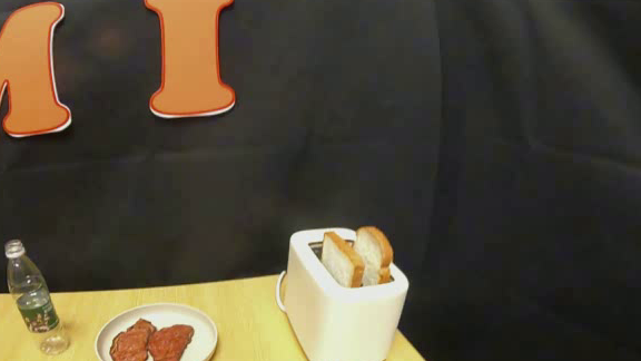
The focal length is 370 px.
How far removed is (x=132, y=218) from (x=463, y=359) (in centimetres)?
84.1

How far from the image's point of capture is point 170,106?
622 mm

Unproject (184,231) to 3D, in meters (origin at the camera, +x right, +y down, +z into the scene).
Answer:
(-0.282, 0.119, 0.695)

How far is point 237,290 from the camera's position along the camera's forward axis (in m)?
0.69

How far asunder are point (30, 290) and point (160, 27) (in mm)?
578

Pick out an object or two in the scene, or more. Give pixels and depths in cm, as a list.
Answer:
- plastic bottle [33, 296]: 38.0 cm

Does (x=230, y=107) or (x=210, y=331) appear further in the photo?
(x=230, y=107)

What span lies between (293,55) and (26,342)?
2.704 ft

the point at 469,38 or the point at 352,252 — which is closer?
the point at 352,252

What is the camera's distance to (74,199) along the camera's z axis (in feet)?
1.94

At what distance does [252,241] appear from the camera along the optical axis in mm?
756

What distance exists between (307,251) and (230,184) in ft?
0.86

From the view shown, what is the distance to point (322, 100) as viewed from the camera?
72.9cm

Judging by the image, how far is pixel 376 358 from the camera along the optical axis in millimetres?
465

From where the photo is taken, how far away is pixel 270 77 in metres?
0.68

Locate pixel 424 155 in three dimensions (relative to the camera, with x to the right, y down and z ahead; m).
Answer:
(0.257, -0.072, 0.849)

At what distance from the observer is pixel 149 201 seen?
0.65 meters

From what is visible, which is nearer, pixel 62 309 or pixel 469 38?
pixel 62 309
